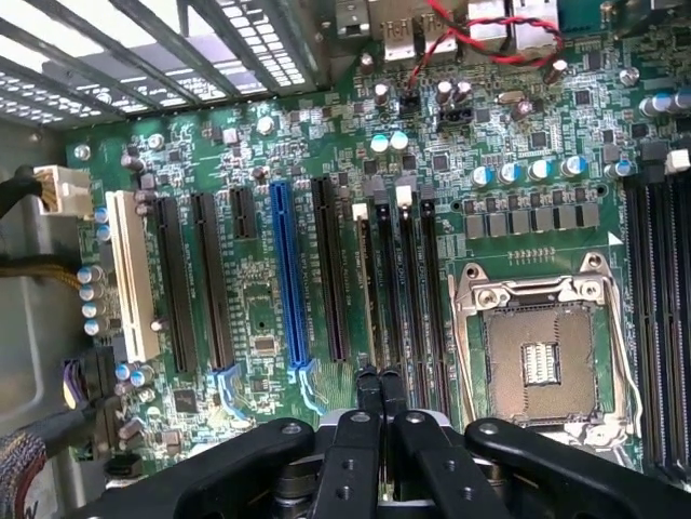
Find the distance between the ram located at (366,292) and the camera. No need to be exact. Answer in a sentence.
Along the camera's viewing axis, the ram located at (366,292) is 20 centimetres out.
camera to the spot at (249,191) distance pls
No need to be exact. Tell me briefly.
The camera depth at the spot at (249,191) is 21 centimetres.
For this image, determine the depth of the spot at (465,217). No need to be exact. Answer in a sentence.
The distance between the camera and the spot at (465,217) comes out to 20 centimetres.
